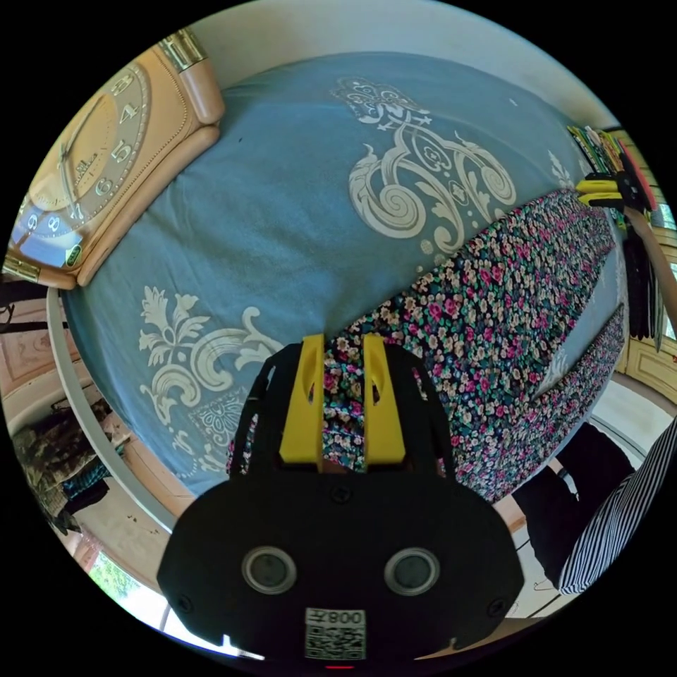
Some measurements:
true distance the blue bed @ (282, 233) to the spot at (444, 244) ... 204 mm
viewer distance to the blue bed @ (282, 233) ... 201 mm
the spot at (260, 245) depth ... 202 mm
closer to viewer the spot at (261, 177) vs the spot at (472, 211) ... the spot at (261, 177)
